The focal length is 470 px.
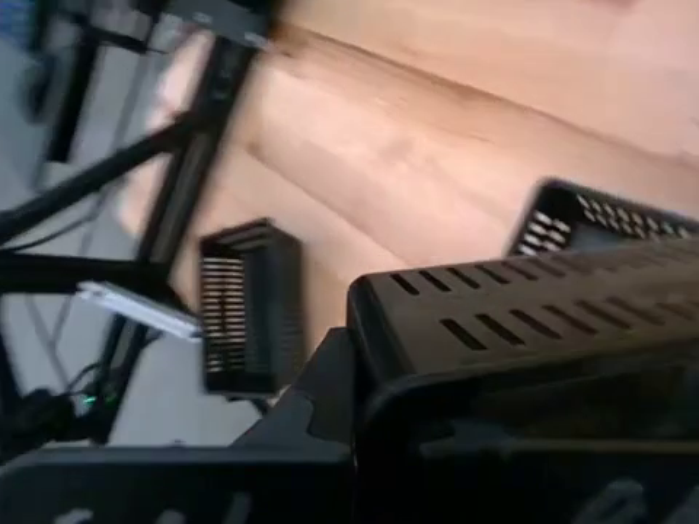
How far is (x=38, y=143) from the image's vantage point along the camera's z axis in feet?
2.40

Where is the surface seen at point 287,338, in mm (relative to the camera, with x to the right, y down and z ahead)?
(-57, 69, 422)

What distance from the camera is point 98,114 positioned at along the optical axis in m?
0.73

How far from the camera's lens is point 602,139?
0.30 meters

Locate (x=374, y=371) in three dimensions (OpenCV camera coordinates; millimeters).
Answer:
(4, 17, 74)

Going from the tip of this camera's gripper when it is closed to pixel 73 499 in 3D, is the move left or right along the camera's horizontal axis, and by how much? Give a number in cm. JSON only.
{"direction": "left", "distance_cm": 2.2}

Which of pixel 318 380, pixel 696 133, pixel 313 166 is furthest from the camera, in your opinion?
pixel 313 166

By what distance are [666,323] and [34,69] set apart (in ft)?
3.09

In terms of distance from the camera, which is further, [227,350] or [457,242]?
[227,350]

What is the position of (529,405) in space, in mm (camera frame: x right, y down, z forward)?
(26, 21, 72)

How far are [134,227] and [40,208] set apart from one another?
0.624 ft

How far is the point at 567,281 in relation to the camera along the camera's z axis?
0.10 m

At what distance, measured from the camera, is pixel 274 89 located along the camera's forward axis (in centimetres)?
48.7

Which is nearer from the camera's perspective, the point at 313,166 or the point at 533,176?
the point at 533,176

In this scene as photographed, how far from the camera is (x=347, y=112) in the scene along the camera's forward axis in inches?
16.79

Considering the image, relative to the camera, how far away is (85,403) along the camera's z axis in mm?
651

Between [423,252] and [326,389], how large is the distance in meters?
0.30

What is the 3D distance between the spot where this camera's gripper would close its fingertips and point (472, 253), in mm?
252

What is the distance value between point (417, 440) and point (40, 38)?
0.95 metres

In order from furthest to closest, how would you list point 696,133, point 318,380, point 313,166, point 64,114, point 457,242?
point 64,114 > point 313,166 > point 457,242 > point 696,133 > point 318,380

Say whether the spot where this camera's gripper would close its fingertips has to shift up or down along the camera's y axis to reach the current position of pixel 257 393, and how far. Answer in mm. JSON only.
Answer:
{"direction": "down", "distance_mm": 105}

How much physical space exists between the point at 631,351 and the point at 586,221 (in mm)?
204

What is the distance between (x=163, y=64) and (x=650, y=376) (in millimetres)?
673

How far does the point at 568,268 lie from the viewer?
111 millimetres

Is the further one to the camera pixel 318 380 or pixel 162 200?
pixel 162 200

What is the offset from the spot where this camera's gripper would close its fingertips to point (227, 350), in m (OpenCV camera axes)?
(-0.125, 0.070, 0.357)

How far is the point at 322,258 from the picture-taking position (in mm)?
435
